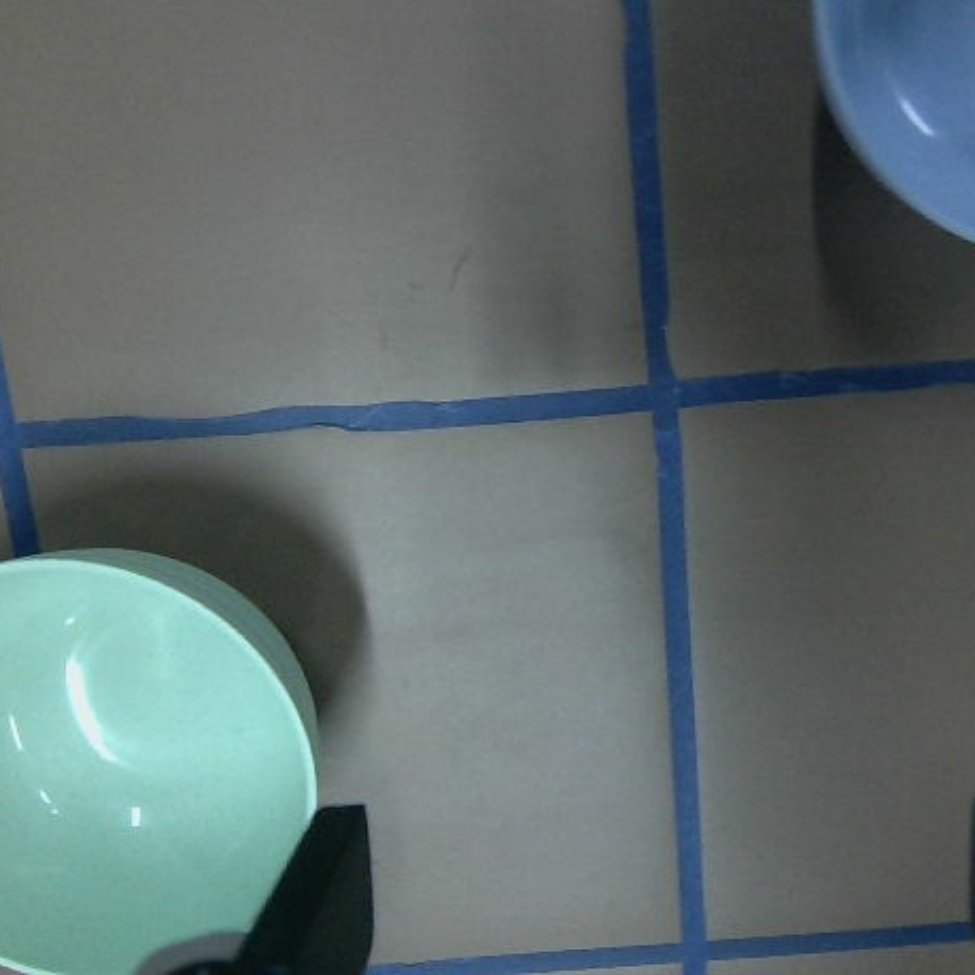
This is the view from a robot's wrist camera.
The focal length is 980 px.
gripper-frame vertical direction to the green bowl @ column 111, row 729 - Down
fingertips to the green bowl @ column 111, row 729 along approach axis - 7.9 inches
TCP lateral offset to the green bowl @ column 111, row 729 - Left 7.6 inches
